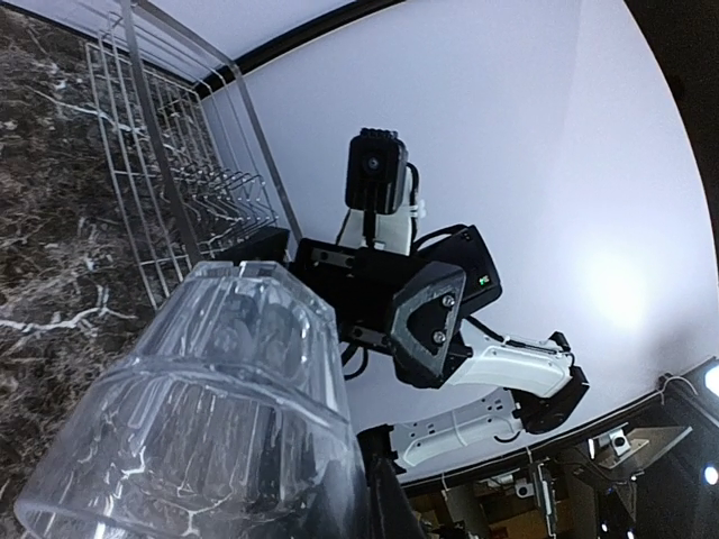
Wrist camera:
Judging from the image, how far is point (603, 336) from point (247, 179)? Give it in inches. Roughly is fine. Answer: 32 inches
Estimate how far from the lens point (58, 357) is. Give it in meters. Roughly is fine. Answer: 0.25 meters
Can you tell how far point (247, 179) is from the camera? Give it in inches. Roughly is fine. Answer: 29 inches
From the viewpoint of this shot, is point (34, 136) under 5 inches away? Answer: No
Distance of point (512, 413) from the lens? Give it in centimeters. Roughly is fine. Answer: 48 centimeters
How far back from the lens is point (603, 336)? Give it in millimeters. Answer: 684 millimeters
